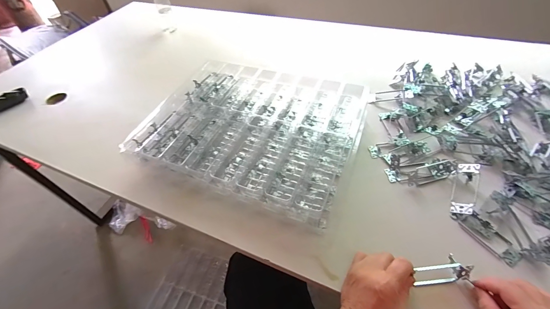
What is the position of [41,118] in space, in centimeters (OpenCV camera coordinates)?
(-67.3, -10.3, 74.6)

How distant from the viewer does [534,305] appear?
1.021 ft

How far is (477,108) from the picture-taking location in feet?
1.908

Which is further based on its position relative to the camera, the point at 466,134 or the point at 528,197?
the point at 466,134

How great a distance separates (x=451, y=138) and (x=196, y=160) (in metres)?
0.526

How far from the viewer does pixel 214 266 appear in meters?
1.138

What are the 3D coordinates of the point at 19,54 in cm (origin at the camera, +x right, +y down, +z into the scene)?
(-187.1, -73.6, 189.4)

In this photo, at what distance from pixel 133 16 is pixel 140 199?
999mm

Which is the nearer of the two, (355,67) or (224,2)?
(355,67)

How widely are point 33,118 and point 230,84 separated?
0.596 metres

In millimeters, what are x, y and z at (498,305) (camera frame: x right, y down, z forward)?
(295, 200, 342)

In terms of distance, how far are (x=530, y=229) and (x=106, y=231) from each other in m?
1.529

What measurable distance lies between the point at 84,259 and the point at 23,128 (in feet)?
2.908

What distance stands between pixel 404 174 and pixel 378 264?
8.09 inches

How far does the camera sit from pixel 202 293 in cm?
106.0

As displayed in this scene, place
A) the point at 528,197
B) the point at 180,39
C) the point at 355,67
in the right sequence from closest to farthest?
the point at 528,197
the point at 355,67
the point at 180,39

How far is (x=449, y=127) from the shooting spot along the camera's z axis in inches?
22.67

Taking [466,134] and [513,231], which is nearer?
[513,231]

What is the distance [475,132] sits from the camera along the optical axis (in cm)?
56.5

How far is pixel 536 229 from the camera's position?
42.5 cm

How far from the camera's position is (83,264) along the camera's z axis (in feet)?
4.281

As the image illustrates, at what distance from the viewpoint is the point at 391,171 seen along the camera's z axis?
52.6 centimetres

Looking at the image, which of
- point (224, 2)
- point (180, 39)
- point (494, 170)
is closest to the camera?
point (494, 170)
